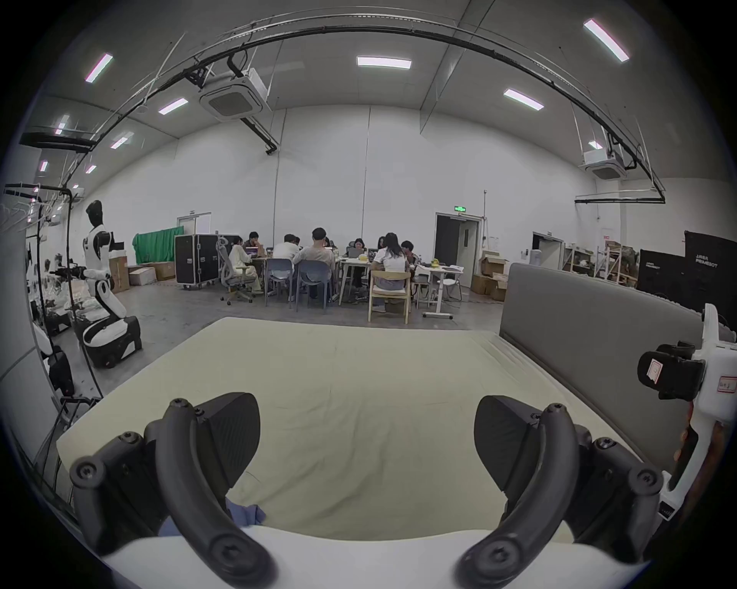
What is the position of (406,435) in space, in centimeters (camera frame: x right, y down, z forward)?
(11.2, 41.8, 56.2)

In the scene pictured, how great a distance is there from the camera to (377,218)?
228.77 inches

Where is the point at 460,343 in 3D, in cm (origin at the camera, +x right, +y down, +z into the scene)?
(55.3, 28.8, 122.8)

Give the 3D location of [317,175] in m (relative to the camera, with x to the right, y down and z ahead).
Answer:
(-1.461, -3.412, 5.480)

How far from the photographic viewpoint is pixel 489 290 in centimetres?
538.6

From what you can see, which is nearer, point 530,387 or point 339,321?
point 530,387

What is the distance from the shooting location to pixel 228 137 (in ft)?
16.37

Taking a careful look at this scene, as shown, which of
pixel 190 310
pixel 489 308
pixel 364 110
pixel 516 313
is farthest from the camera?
pixel 364 110

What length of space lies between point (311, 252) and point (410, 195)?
13.186 ft

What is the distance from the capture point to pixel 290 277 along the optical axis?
3368mm

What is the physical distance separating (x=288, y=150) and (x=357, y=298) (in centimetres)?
496.6

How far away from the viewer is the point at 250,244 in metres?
4.16

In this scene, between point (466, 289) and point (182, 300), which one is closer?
point (182, 300)

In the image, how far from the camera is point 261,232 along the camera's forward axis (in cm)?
578.6

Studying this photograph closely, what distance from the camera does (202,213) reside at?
5.54 meters

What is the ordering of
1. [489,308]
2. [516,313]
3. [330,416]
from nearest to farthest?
1. [330,416]
2. [516,313]
3. [489,308]

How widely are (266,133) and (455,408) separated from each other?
21.867ft

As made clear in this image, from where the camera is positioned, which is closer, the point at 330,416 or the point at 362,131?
the point at 330,416

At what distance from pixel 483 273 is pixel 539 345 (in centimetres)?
561.9

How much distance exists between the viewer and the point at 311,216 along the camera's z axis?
5.74m

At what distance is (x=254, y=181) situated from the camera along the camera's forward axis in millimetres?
5433

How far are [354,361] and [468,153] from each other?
715.1 cm

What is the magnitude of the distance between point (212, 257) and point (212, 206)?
2398mm
